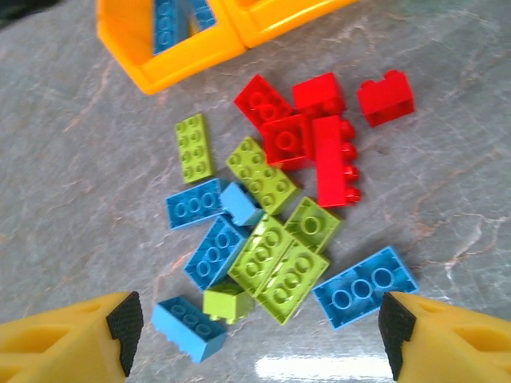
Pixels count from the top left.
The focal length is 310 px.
Operator: What's the forward offset of the lime brick located at (268, 183) from the fingertips along the tool axis in m? No need to be exact. Just the number.
Robot: 0.16
Operator: The red two-by-two studded plastic brick located at (259, 101) — how far ahead of the fingertips along the approach axis in m? No need to be exact. Just the number.
Robot: 0.20
Operator: Is the lime brick located at (268, 183) on the gripper's line, within 0.02 m? Return a boolean.
Robot: false
